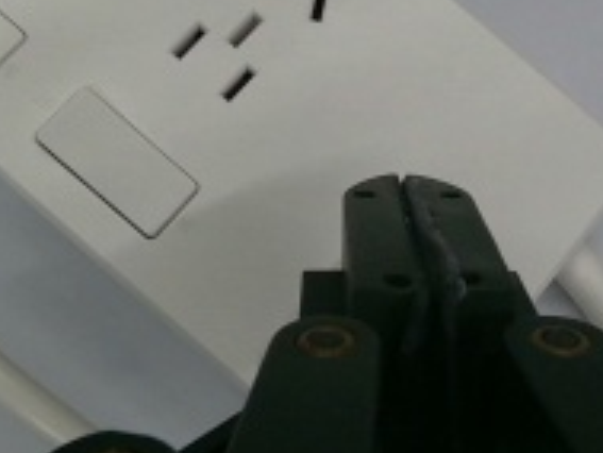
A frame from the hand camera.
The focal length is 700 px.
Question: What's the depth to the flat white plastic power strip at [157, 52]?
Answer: approx. 13.6 centimeters

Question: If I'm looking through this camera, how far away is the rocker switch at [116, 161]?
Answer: approx. 13.2 centimeters

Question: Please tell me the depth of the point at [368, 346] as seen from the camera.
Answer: approx. 7.4 centimeters

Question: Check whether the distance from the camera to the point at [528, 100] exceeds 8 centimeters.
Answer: yes

